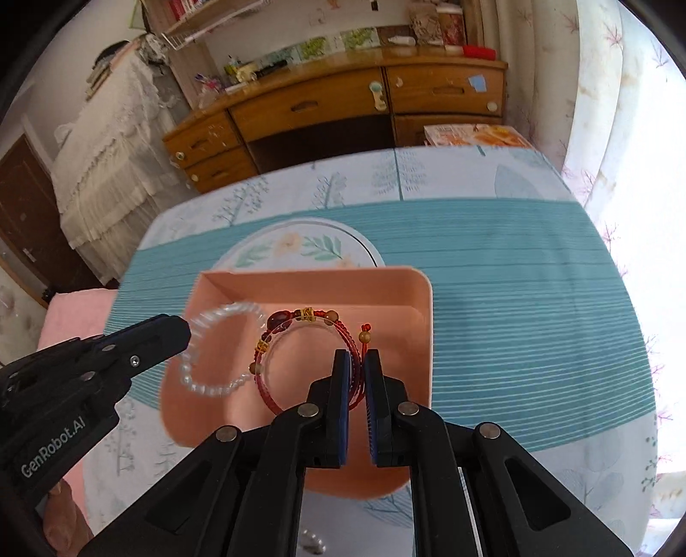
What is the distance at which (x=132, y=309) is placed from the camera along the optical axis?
271 millimetres

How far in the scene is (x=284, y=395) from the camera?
17.9cm

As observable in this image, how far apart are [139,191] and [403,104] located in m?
1.009

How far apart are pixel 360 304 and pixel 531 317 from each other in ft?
0.441

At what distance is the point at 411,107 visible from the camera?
1.887 ft

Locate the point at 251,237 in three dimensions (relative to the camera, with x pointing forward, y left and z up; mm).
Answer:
(273, 115, 64)

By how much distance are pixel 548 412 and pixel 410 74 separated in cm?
74.0

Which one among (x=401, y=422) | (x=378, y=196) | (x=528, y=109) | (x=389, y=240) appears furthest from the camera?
(x=528, y=109)

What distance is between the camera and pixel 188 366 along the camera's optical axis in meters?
0.160

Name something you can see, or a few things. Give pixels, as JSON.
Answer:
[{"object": "pink open box", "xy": [412, 283]}]

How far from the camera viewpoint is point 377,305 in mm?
199

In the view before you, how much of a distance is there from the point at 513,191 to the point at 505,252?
0.093 metres

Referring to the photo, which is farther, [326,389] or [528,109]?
[528,109]

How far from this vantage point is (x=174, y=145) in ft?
2.212

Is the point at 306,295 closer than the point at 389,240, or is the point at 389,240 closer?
the point at 306,295

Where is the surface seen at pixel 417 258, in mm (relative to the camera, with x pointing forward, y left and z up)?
(213, -53, 30)

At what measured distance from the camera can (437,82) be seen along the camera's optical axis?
49.4 centimetres

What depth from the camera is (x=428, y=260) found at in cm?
21.0
